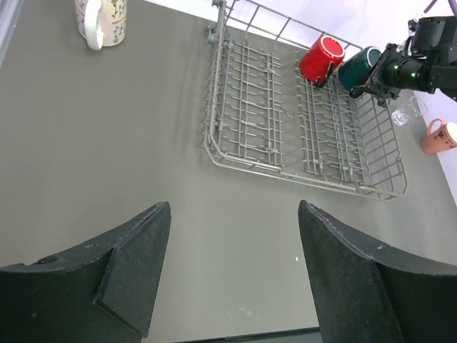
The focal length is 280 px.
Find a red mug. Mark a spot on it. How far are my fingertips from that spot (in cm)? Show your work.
Where the fingertips would meet: pixel (233, 207), depth ≈ 14.9 cm
Red mug: pixel (324, 56), depth ≈ 67.9 cm
Ahead = object depth − fingertip depth = 67.9 − 14.9 = 53.0 cm
Right of the fingertips ≈ 22.5 cm
Down from the fingertips ≈ -30.1 cm
Straight-line distance = √(ahead² + right² + down²) = √(53.0² + 22.5² + (-30.1)²) = 65.0 cm
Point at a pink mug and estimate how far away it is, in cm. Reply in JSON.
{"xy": [441, 139], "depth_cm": 77.9}
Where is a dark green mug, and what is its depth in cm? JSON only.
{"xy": [351, 73], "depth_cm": 69.5}
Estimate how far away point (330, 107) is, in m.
0.74
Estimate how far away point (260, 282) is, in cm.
49.3
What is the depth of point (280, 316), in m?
0.48
